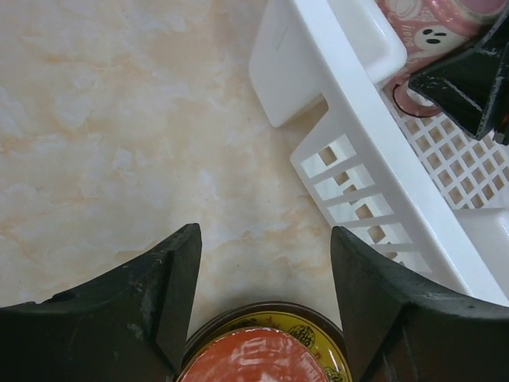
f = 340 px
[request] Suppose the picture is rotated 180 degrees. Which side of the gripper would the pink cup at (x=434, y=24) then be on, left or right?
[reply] left
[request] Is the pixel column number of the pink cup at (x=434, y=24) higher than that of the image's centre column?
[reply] yes
